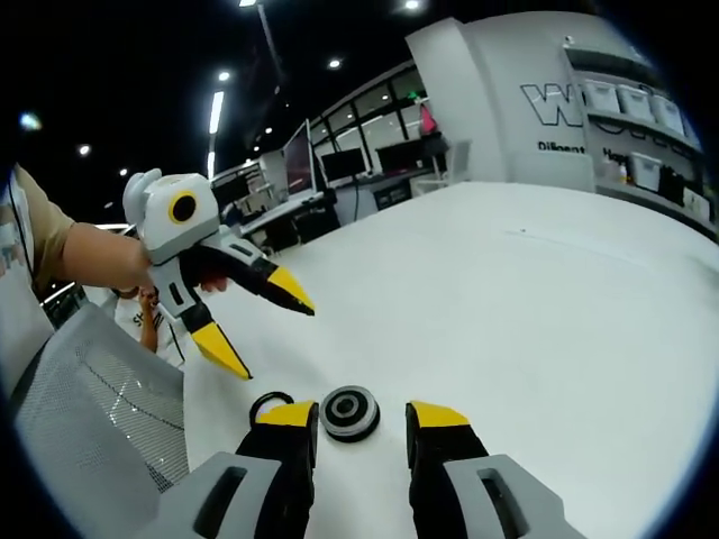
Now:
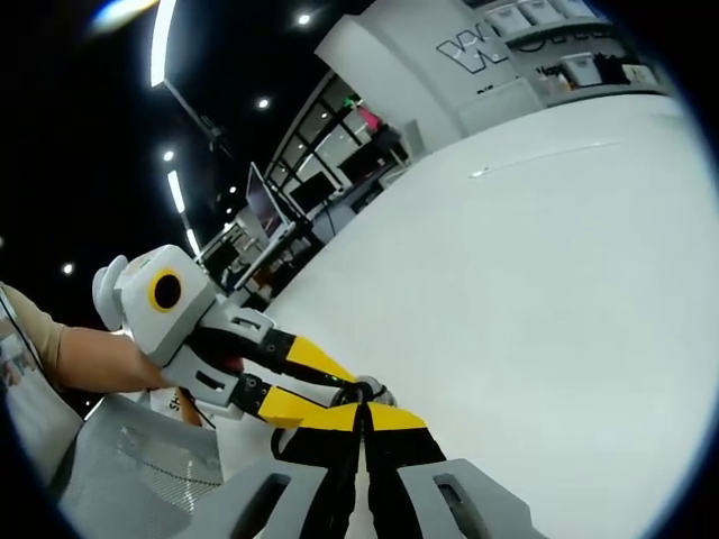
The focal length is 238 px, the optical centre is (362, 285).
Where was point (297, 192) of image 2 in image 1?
[328, 157]
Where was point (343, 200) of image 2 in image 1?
[368, 184]
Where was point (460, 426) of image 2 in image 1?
hidden
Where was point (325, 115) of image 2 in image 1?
[386, 97]
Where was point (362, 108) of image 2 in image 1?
[424, 107]
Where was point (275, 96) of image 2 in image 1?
[348, 60]
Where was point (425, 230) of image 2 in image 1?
[446, 261]
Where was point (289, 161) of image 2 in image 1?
[332, 124]
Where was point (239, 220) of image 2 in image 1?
[262, 161]
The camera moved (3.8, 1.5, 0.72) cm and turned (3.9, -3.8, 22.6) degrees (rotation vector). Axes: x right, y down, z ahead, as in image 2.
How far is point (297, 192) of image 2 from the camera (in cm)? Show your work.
Same point in image 1: (328, 157)
Lens distortion: too large to triangulate
Depth ≈ 224.6 cm
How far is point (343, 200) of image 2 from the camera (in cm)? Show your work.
Same point in image 1: (368, 184)
Lens distortion: small
With the camera's turn undone = (368, 184) rotated by (-3.9, 3.8, -22.6) degrees = (348, 205)
Shift in x = 348 - 343 = 5 px, too small to triangulate
Depth ≈ 192.9 cm
